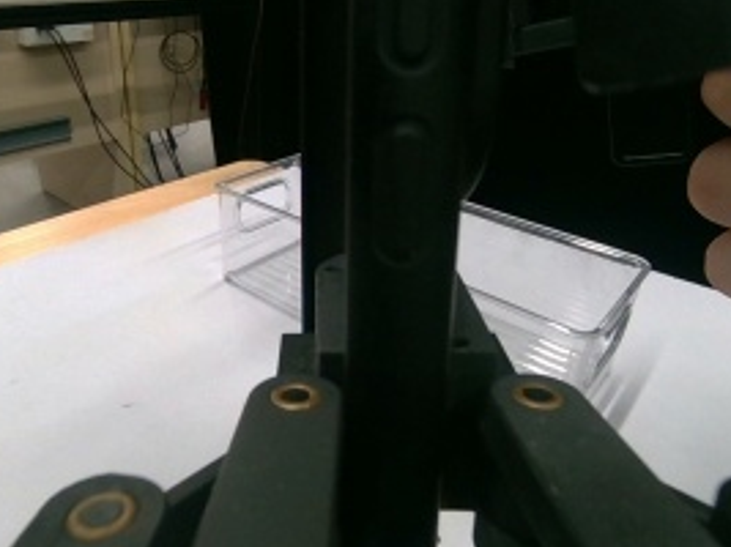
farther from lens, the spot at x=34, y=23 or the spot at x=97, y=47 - The spot at x=97, y=47
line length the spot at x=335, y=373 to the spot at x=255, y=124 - 58.5 inches
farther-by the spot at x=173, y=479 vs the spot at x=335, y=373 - 7.2 inches
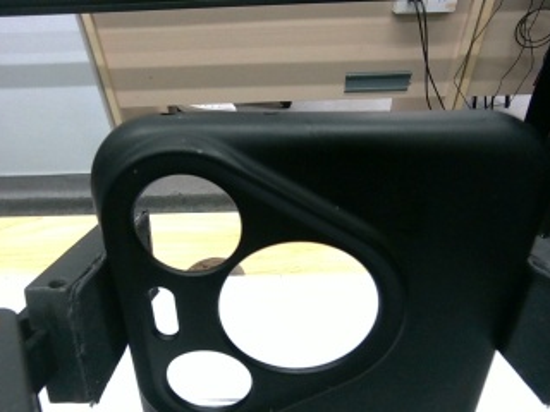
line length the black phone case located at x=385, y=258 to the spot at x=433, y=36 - 50.4 inches
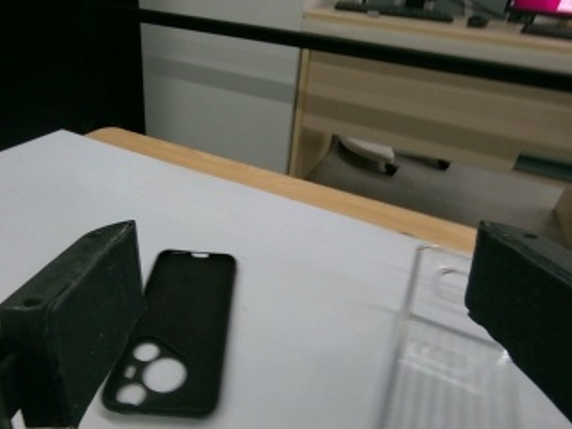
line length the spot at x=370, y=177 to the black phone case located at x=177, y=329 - 69.7 inches
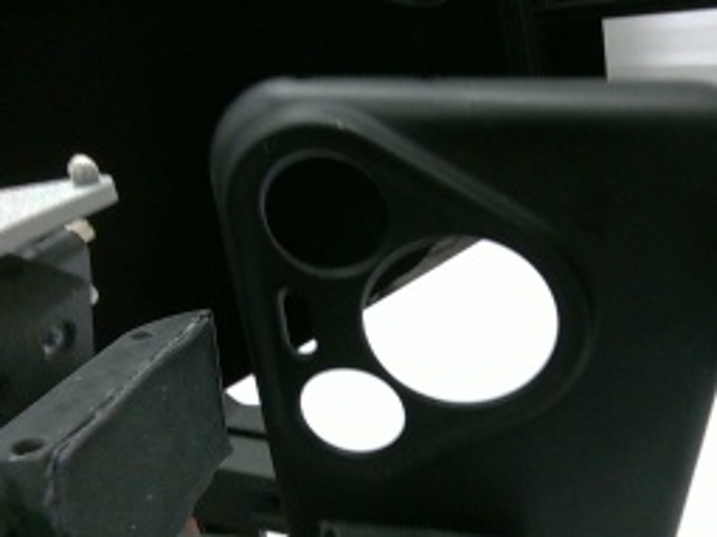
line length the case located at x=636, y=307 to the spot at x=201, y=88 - 51.4 inches
